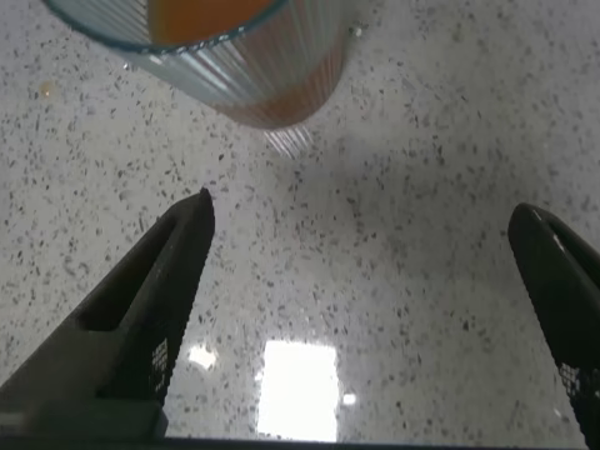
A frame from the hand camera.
Query: camera to point <485, 301> distance pls
Result: 18.6 centimetres
Query: the depth at point <264, 306>?
Result: 20.2 centimetres
Query: Judging from the image, how far is point <83, 353> from point <323, 259>?
Result: 13.3 centimetres
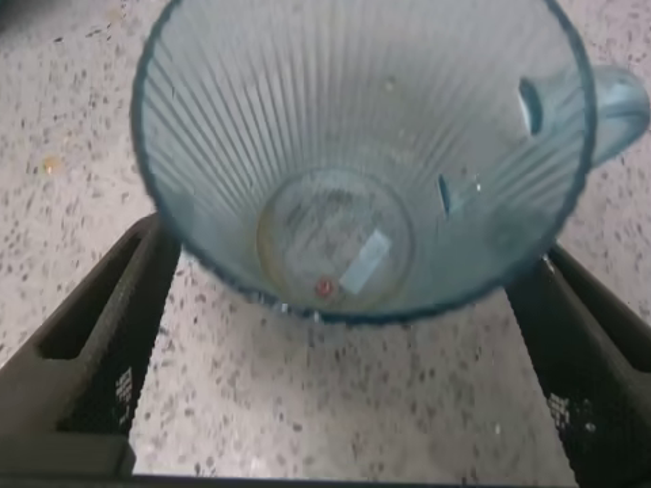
Query: camera to point <309, 324> distance pls
Result: 17.6 centimetres
Query: the depth at point <442, 419>?
Result: 16.8 centimetres
Query: Judging from the image, how far is point <214, 315> from point <228, 405>?
Result: 3.6 centimetres
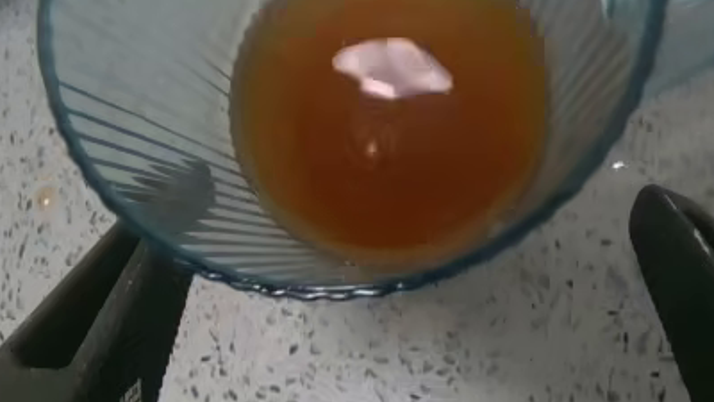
Query: camera to point <688, 356> distance pls
Result: 9.7 centimetres
Query: the depth at point <100, 281>?
Result: 9.1 centimetres
Query: Judging from the image, how far is point <650, 127> from point <281, 397>?
Result: 13.8 centimetres
